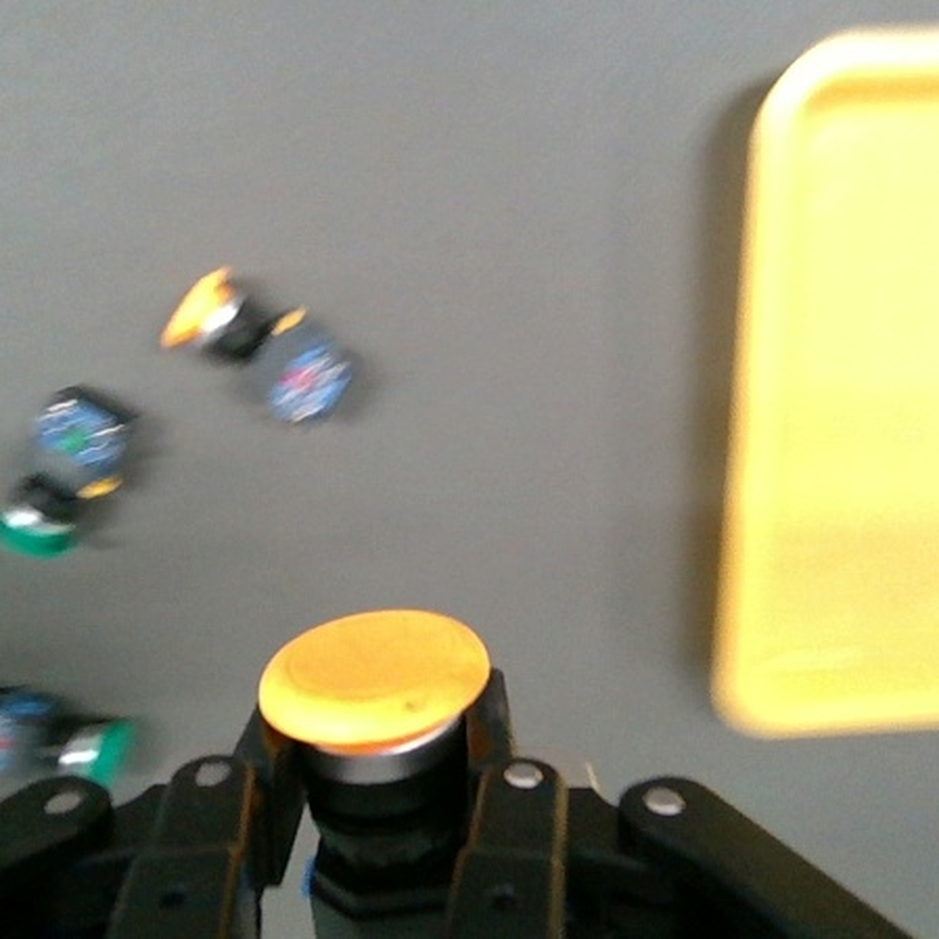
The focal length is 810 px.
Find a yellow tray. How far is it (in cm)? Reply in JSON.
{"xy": [904, 567], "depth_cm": 42.7}
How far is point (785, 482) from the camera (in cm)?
41.0
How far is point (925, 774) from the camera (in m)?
0.467
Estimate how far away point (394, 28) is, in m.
0.353
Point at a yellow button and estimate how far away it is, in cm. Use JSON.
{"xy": [364, 682], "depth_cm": 13.6}
